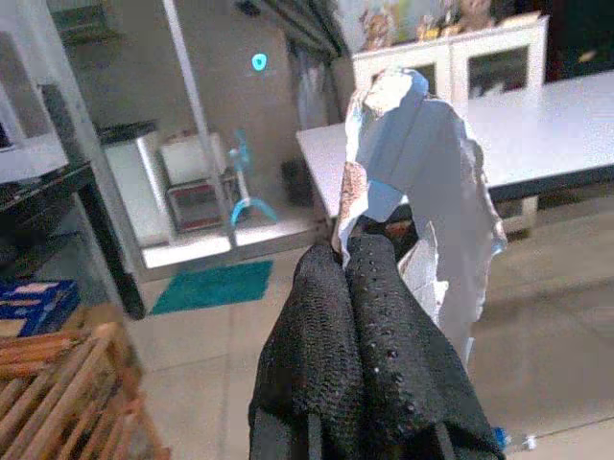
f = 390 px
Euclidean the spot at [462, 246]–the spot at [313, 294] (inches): 3
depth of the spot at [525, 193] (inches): 17
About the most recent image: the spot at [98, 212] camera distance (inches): 56
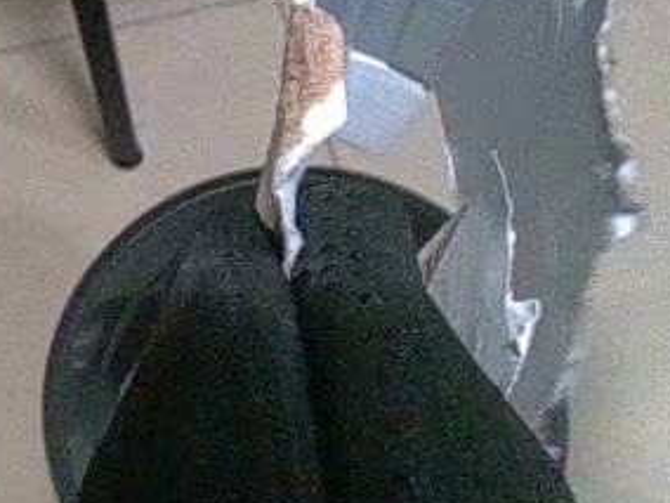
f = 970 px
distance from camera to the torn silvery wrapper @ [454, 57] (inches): 6
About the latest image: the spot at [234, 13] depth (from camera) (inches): 34
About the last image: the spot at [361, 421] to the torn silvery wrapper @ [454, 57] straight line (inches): 4
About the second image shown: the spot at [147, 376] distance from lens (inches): 3
